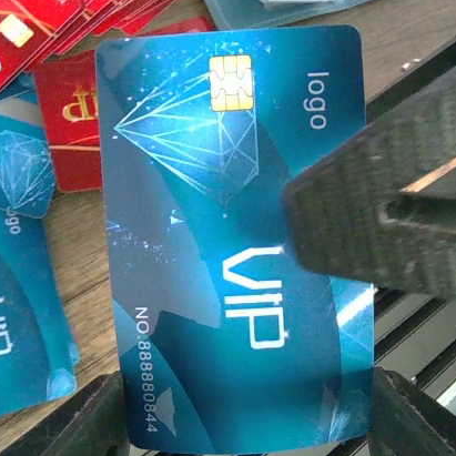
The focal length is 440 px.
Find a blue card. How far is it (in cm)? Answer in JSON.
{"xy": [245, 347], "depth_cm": 8.7}
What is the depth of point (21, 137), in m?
0.17
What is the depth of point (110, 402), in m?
0.08
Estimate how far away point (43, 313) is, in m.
0.17
